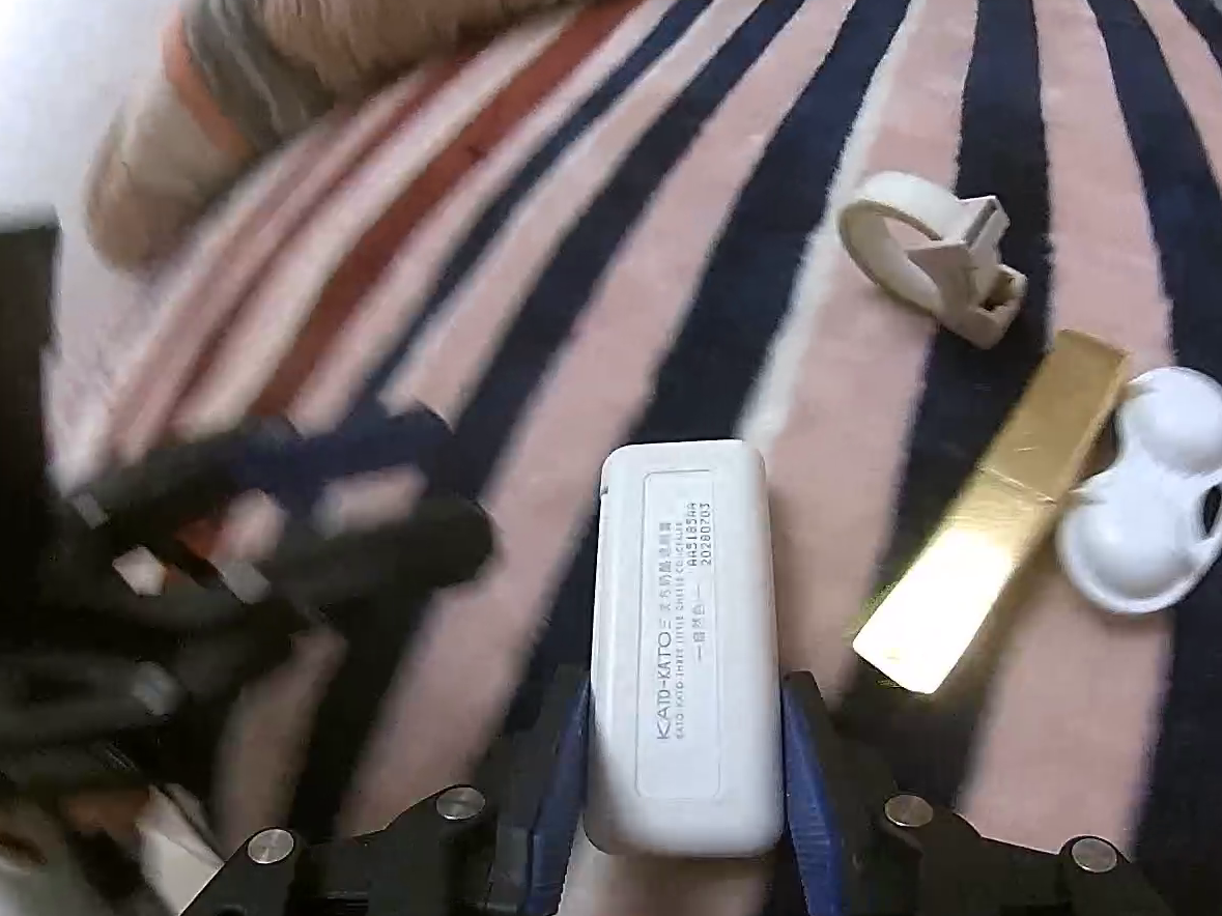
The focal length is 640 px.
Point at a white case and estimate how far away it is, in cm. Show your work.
Position in the image: (683, 638)
Edge pixels: (591, 649), (776, 649)
Size in the image = 776 - 591 = 185 px
Actual size ≈ 3.4 cm
Distance from the camera = focal length * actual size / size in the image = 640 * 3.4 / 185 = 11.8 cm
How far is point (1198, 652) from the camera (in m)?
0.092
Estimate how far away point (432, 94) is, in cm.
41.0
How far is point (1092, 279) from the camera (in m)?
0.136
